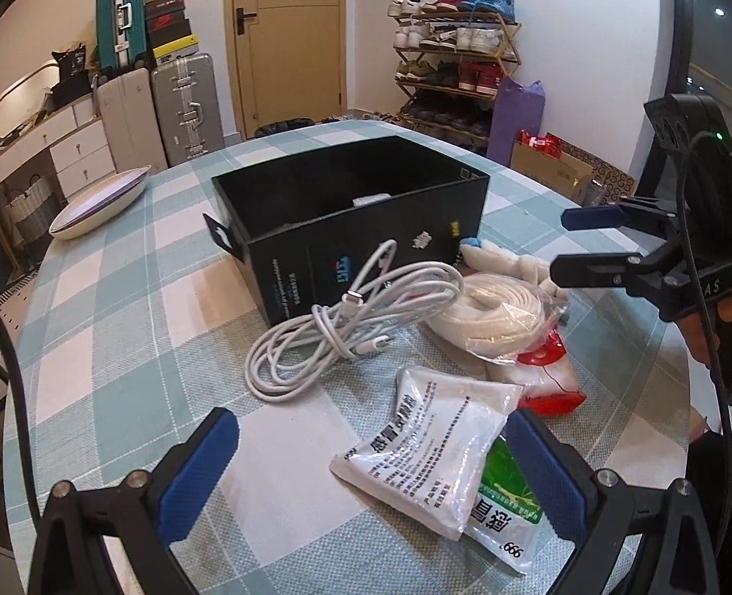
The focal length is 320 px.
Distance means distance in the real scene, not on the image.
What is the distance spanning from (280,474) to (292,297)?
0.097m

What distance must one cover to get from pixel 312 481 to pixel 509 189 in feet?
1.302

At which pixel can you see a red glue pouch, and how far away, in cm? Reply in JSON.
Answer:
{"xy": [547, 357], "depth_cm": 15.9}

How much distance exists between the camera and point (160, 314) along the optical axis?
0.212 meters

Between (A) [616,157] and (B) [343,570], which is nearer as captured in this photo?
(B) [343,570]

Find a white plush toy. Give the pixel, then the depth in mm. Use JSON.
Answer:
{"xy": [505, 264], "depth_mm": 215}

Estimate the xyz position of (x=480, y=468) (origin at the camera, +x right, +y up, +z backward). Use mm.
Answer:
(48, -70, -113)

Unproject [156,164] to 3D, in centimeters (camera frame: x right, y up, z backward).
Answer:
(-116.1, 75.5, -138.5)

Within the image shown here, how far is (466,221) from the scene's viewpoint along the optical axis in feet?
0.750

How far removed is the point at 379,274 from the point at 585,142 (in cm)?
150.8

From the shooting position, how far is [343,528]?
0.116 meters

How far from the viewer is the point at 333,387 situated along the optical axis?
0.565 feet

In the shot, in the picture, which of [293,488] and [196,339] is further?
[196,339]

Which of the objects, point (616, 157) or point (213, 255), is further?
point (616, 157)

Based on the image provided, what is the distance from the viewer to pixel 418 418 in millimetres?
144

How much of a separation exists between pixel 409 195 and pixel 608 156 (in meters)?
1.479

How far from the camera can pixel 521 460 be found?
0.088 m

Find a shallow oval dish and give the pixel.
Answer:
[99, 205]

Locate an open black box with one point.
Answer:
[375, 242]

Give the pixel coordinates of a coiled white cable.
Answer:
(344, 324)

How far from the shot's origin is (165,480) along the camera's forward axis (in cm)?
6.0

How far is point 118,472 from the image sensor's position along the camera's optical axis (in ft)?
0.398
